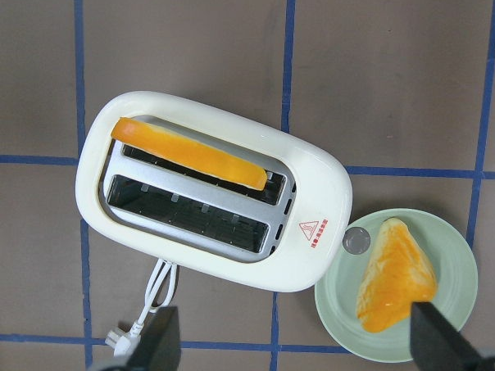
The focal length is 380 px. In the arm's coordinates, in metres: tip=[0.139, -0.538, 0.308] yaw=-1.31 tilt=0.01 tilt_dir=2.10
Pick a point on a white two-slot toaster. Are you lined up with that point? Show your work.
White two-slot toaster: pixel (274, 237)
Where the gripper would land: (280, 229)
Gap right in the image ≈ -0.006 m
Gap up in the image ≈ -0.008 m
Image right, in the arm's axes = (cos(yaw), sin(yaw)) = (cos(-1.31), sin(-1.31)) = (0.258, -0.966)
Image up, in the arm's axes = (-sin(yaw), cos(yaw)) = (0.966, 0.258)
Move = gap right · image right + gap up · image up = -0.006 · (0.258, -0.966) + (-0.008) · (0.966, 0.258) = (-0.009, 0.004) m
Goal = tip + move = (0.139, -0.538) + (-0.009, 0.004) = (0.130, -0.534) m
Distance to move = √((-0.009)² + 0.004²) = 0.010 m
Lined up (within 0.02 m)? 0.010 < 0.02, so yes
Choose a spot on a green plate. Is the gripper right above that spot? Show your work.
Green plate: pixel (451, 255)
Where the gripper would land: (280, 229)
Gap right in the image ≈ 0.217 m
Gap up in the image ≈ -0.076 m
Image right, in the arm's axes = (cos(yaw), sin(yaw)) = (cos(-1.31), sin(-1.31)) = (0.258, -0.966)
Image up, in the arm's axes = (-sin(yaw), cos(yaw)) = (0.966, 0.258)
Move = gap right · image right + gap up · image up = 0.217 · (0.258, -0.966) + (-0.076) · (0.966, 0.258) = (-0.017, -0.229) m
Goal = tip + move = (0.139, -0.538) + (-0.017, -0.229) = (0.122, -0.767) m
Distance to move = √((-0.017)² + (-0.229)²) = 0.230 m
Lined up (within 0.02 m)? 0.230 ≥ 0.02, so no
